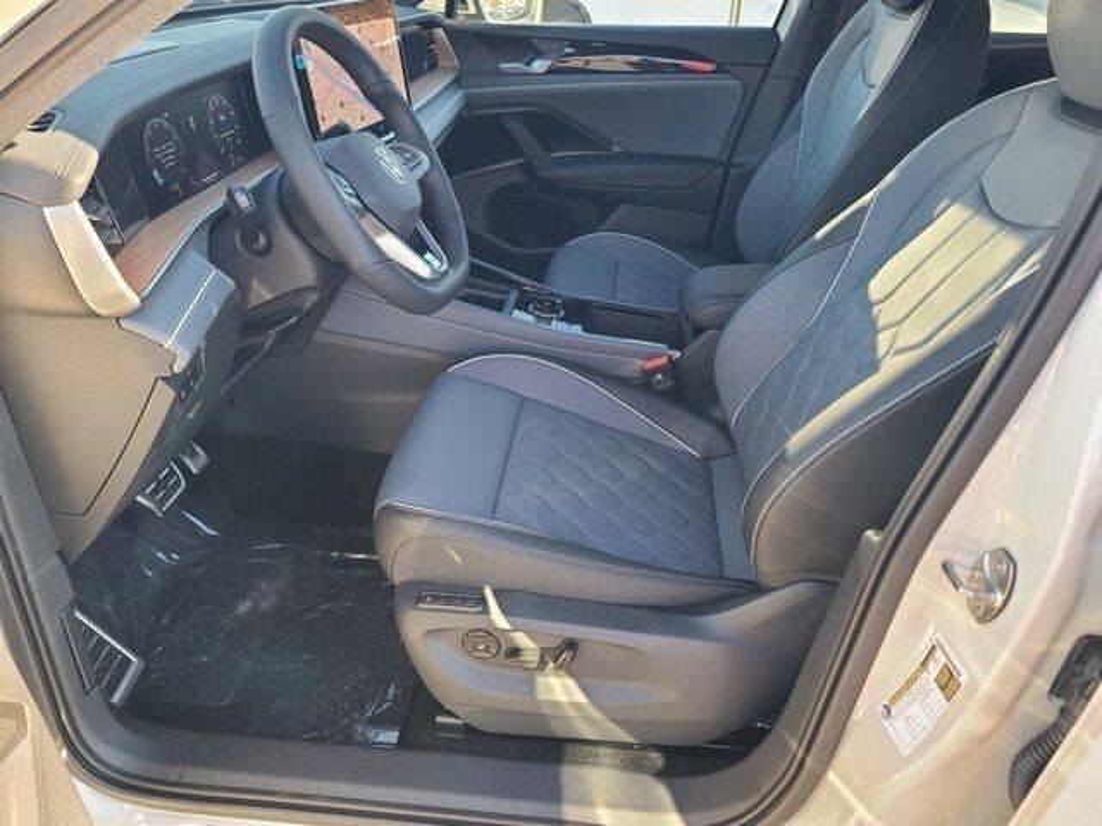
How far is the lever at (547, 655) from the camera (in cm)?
93.4
